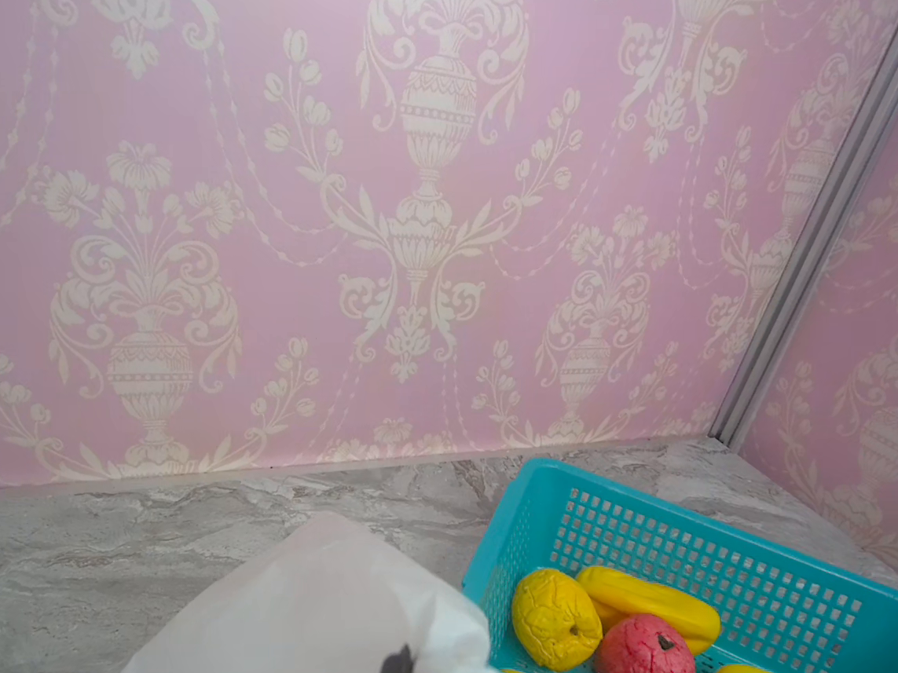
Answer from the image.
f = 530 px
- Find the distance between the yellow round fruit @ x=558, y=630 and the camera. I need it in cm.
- 45 cm
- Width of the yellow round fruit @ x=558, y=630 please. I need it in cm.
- 7 cm
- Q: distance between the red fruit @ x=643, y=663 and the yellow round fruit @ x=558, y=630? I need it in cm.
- 7 cm
